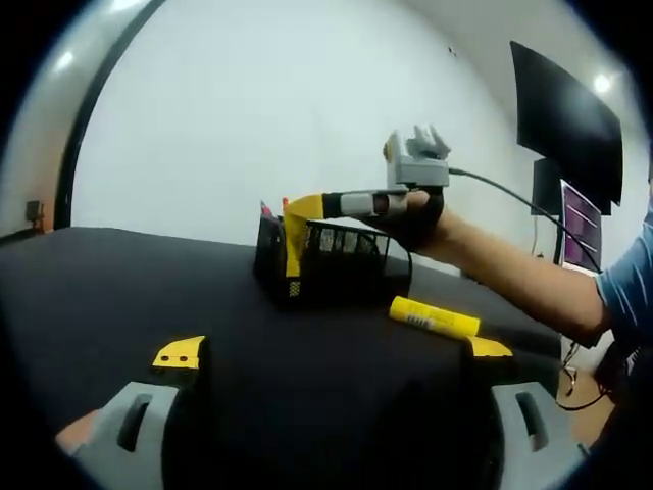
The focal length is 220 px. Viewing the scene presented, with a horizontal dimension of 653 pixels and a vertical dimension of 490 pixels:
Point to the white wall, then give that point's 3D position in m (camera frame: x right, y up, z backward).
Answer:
[255, 112], at (-0.224, 0.395, -0.526)

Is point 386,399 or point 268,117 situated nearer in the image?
point 386,399

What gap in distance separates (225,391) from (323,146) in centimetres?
69.2

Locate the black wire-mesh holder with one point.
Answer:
[332, 263]

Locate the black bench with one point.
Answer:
[122,296]

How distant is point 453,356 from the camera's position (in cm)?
16.6

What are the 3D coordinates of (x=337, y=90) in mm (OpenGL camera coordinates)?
(21, 551, -623)

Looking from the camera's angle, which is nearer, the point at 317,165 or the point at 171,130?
the point at 171,130

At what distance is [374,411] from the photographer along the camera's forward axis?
0.328 ft

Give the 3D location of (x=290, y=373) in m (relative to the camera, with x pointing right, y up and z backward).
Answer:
(-0.028, -0.087, -0.129)

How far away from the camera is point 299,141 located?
2.006 feet

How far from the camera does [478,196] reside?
1.136 metres

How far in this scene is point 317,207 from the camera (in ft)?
0.732

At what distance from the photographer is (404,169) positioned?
20.0 cm

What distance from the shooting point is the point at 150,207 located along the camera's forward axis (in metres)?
0.441

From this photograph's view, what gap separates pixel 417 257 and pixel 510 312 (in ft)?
2.293

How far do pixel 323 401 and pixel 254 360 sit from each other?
0.058 metres

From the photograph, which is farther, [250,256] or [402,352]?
[250,256]

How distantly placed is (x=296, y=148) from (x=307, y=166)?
0.069 metres

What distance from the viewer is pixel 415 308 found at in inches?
9.23
